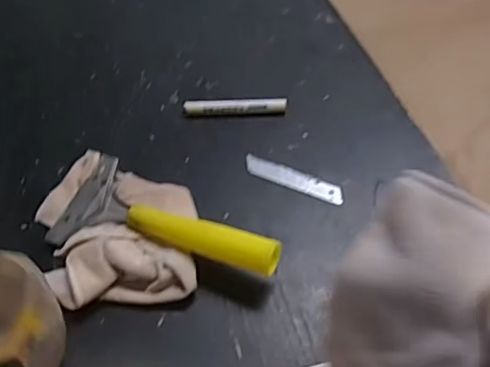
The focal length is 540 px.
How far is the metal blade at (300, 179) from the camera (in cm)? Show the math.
Edge pixels: (245, 162), (343, 197)
Physical size ~ 10.2 cm
Size in the image = sqrt((343 - 245)**2 + (197 - 162)**2) = 104 px
Distance = focal length * physical size / size in the image = 540 * 10.2 / 104 = 53.0 cm
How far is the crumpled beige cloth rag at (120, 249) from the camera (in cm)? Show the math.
Edge pixels: (35, 217), (197, 217)
Physical size ~ 15.1 cm
Size in the image = 197 - 35 = 162 px
Distance = focal length * physical size / size in the image = 540 * 15.1 / 162 = 50.3 cm
